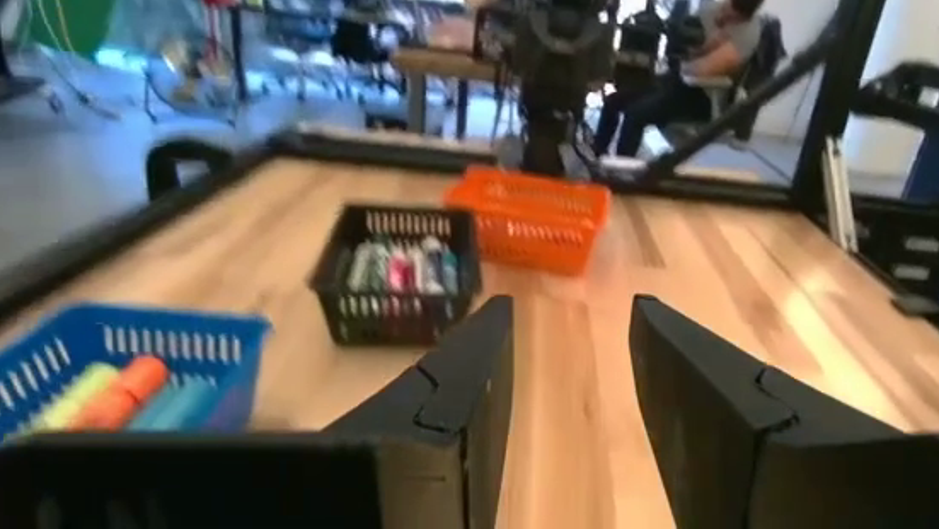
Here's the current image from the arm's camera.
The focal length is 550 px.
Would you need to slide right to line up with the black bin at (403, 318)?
no
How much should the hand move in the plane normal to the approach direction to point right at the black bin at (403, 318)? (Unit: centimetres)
The gripper should go 9.3 cm left and 12.9 cm down.
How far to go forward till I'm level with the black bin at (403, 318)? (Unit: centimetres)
23.3 cm from the fingertips.
